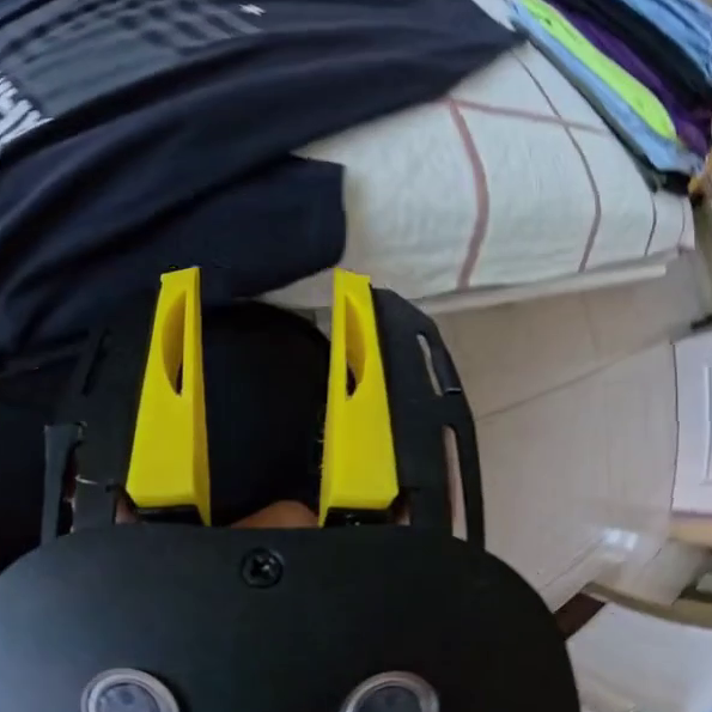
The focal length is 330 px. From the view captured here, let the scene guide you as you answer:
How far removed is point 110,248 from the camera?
0.140m

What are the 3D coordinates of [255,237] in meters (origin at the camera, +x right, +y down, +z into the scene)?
(-0.053, -0.064, 0.168)

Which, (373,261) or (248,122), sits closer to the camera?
(248,122)

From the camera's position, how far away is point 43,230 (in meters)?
0.123

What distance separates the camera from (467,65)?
9.95 inches

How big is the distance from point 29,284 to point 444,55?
0.398 m

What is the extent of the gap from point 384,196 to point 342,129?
53mm

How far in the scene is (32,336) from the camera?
0.419 feet

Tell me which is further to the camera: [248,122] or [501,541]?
[501,541]

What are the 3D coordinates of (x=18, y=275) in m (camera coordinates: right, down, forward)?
(-0.187, -0.041, 0.119)

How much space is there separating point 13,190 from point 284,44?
0.227 m

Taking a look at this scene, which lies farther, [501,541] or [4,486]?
[501,541]

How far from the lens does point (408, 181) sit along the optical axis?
213 millimetres

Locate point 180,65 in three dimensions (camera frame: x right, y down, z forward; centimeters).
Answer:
(-11.0, -20.2, 15.2)

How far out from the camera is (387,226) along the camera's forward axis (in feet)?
0.727

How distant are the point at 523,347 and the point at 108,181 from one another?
3.410 ft

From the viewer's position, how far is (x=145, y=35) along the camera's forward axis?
5.78 inches

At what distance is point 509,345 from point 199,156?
948 millimetres

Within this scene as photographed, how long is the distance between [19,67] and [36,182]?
14.9 cm

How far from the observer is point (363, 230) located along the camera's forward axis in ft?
0.710

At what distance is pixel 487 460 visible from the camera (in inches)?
33.96

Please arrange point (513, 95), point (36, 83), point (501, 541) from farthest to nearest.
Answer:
point (501, 541), point (513, 95), point (36, 83)

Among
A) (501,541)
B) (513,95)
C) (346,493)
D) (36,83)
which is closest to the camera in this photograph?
(346,493)
